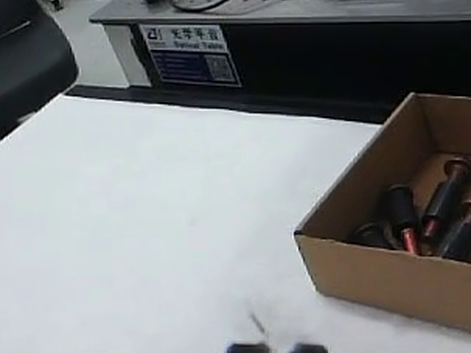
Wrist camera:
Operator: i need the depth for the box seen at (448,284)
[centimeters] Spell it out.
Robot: Thirty-eight centimetres
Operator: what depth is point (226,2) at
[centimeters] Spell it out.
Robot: Seventy-six centimetres
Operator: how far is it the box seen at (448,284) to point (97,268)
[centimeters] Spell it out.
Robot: Twenty-eight centimetres
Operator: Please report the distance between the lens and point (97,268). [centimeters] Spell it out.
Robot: Fifty-seven centimetres
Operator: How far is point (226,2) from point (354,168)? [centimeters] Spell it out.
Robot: Thirty-five centimetres
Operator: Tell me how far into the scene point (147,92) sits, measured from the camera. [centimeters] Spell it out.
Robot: Eighty-three centimetres
